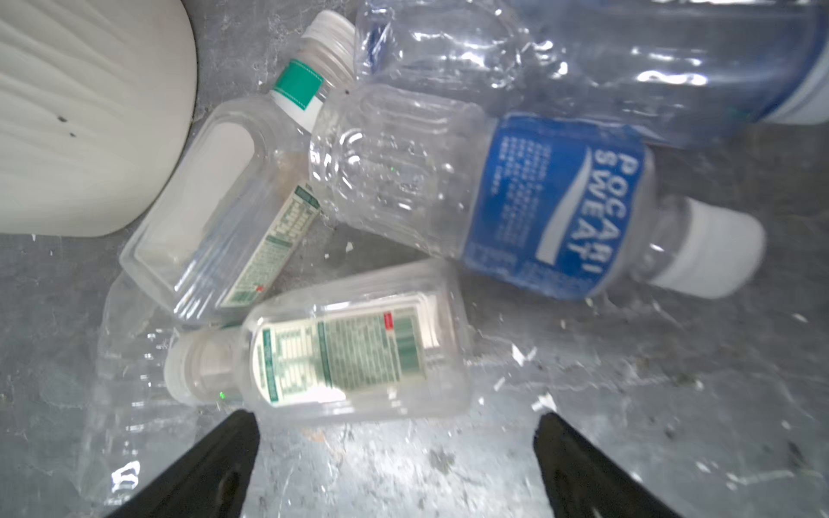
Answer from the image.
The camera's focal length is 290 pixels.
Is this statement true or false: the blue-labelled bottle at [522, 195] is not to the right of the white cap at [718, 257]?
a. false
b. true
b. true
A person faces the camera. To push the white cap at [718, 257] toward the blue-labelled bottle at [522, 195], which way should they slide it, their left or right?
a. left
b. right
b. right
